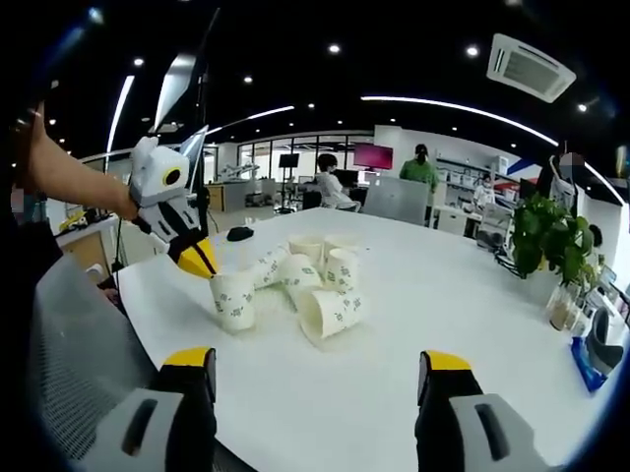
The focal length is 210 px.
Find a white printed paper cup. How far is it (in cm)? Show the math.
Position in the image: (309, 246)
Opposite edges: (290, 251), (321, 251)
Size in pixels = 321 - 290 = 31 px
Real size ~ 5.8 cm
Distance from the camera = focal length * real size / size in pixels = 210 * 5.8 / 31 = 39.3 cm
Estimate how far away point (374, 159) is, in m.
2.828
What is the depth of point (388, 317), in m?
0.327
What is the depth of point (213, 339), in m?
0.252
